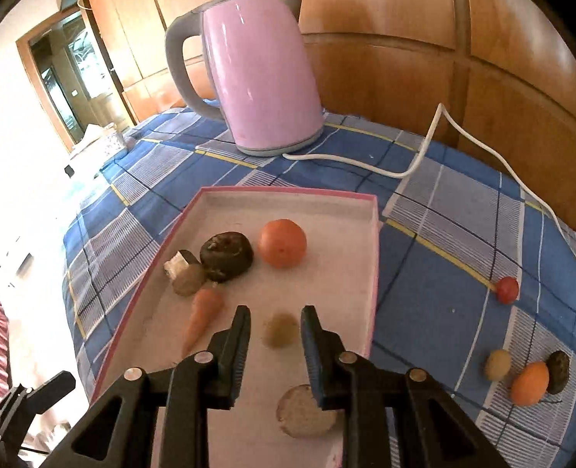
Input: Is the gap between the camera and the orange at pixel <282, 243> smaller than 15 inches? Yes or no?
Output: Yes
Input: Give me the depth of the small yellow-brown fruit at pixel <279, 330>. Tell me briefly.
Output: Around 6.2 inches.
Input: The carrot at pixel <200, 319> — depth? Tell me briefly.
Output: It's 6.4 inches away.
Input: What's the distance to the checked bench at pixel <453, 219> from the camera position? Tell me briefly.
Output: Looks like 8.3 inches.
Input: Please identify which of the pink kettle at pixel <255, 69> and the spot at pixel <328, 328> is nearest the camera. Tell me briefly.
Output: The spot at pixel <328, 328> is closer to the camera.
Input: Estimate how far the orange at pixel <282, 243> lies from the pink kettle at pixel <255, 69> in the physical scene. Tell me briefly.
Output: It's about 8.5 inches.
